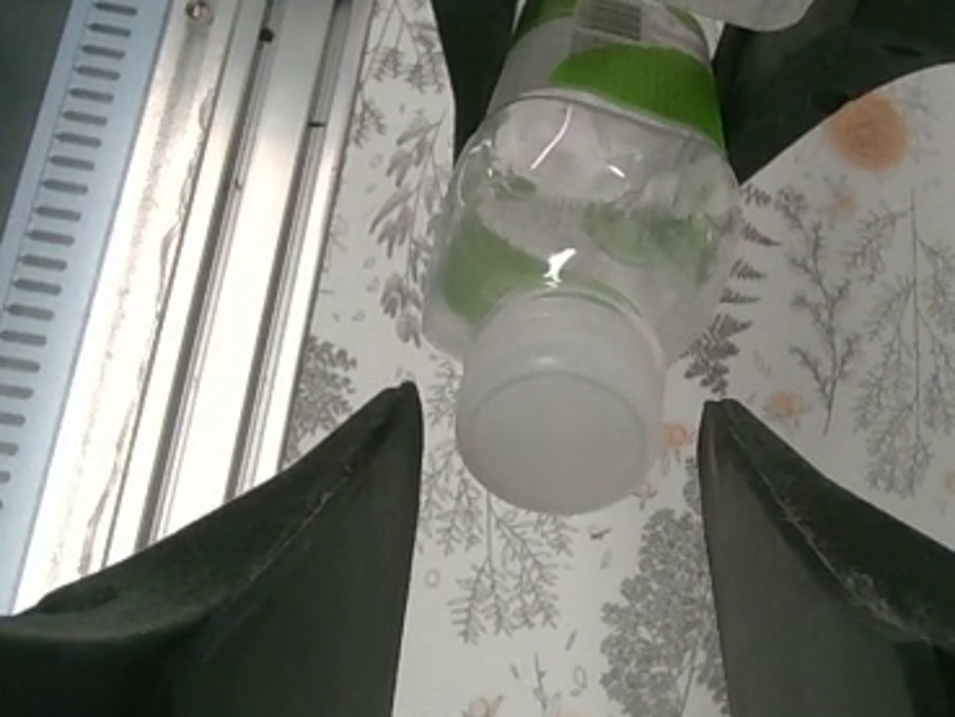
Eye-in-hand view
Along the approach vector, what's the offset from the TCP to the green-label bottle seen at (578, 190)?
4.9cm

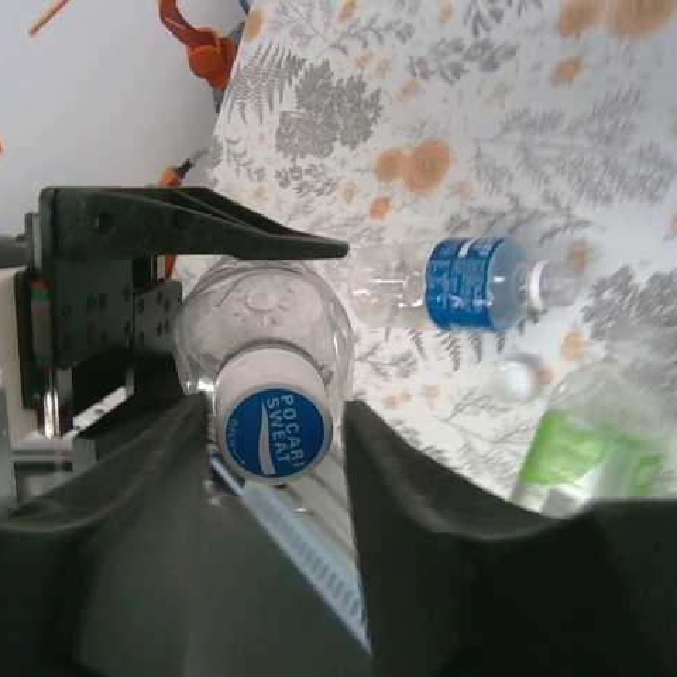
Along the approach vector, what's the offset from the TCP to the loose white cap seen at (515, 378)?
14.6cm

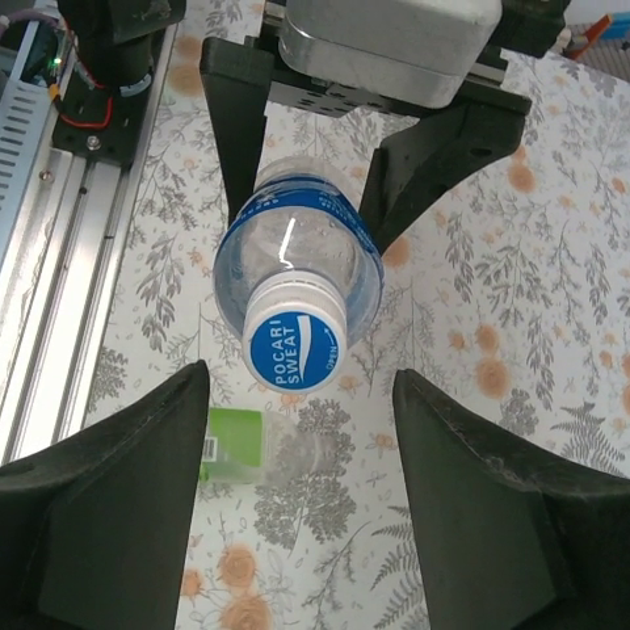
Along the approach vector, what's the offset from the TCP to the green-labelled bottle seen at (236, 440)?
9.2cm

